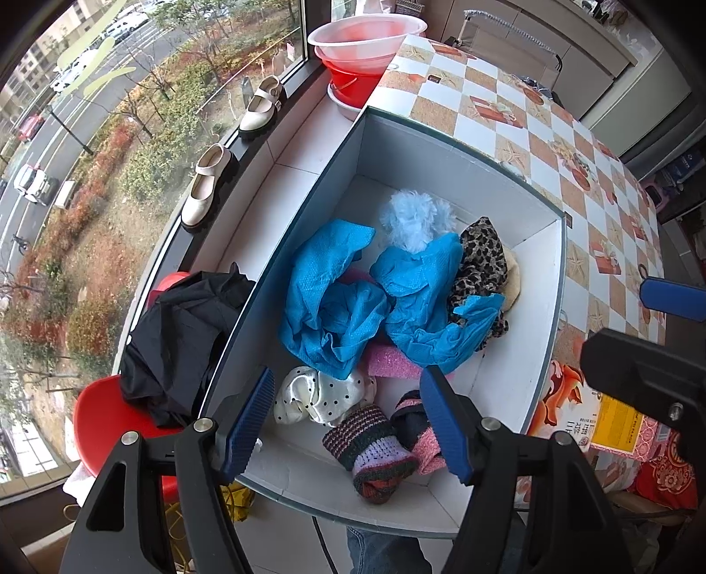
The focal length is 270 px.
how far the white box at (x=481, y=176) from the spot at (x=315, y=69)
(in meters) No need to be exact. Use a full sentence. A string stretched from the white box at (x=481, y=176) to the spot at (x=315, y=69) would measure 1.01 m.
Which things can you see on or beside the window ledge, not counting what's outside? There is a pair of light-coloured strapped shoes, a red chair and some black fabric draped over it.
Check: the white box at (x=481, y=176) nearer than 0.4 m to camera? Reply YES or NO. YES
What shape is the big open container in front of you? It is rectangular, with upright sides and an open top.
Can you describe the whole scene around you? I'm looking down into a large open box holding bright blue crumpled material, a fluffy pale blue item, a leopard-print item, a polka-dot item and knitted pieces. The box is next to a table with a checkered, patterned cover, and a window on the left looks out over a road and shrubs. My dark gripper fingers with blue pads reach in from the bottom of the view.
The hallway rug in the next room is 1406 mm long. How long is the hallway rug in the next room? 1406 mm
